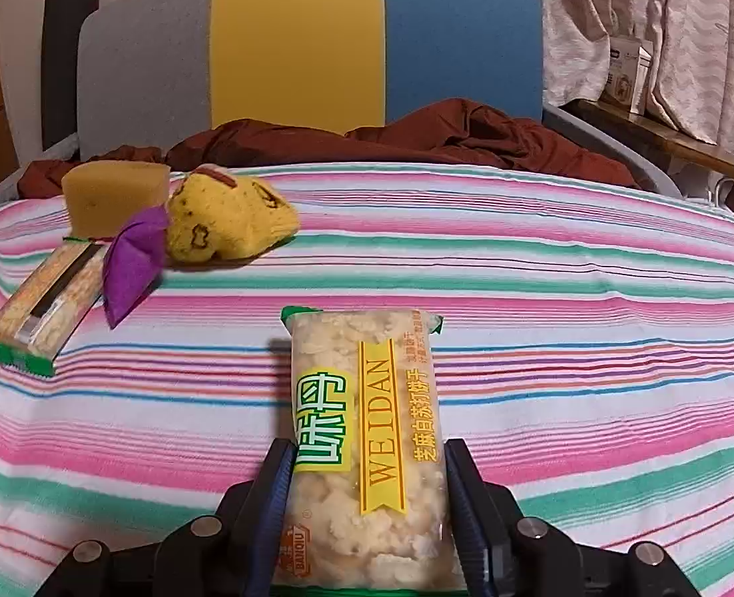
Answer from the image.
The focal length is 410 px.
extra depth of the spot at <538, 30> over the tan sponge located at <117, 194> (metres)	0.51
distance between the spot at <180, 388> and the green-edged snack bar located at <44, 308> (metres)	0.11
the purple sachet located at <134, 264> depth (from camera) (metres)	0.19
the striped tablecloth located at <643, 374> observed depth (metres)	0.17
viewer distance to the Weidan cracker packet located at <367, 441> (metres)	0.11
